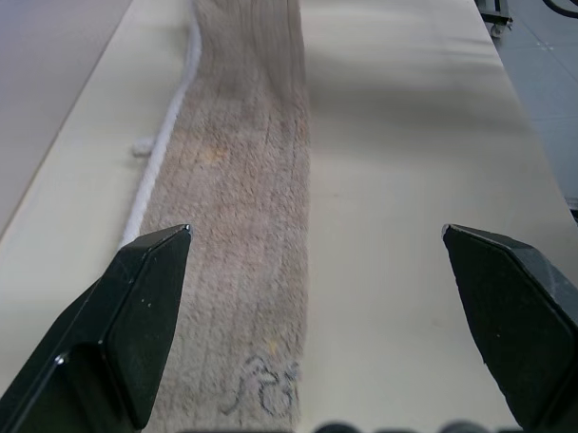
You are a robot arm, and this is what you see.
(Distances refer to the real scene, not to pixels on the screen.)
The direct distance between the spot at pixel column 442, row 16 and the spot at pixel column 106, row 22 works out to fourteen inches.
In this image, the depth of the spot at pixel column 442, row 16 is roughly sixteen inches.
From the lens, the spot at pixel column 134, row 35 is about fourteen inches away.
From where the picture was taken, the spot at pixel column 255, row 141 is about ten inches away.
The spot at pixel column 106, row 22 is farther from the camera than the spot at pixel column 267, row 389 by eight inches.
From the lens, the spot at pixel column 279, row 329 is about eight inches away.
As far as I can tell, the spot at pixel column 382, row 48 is fourteen inches from the camera.
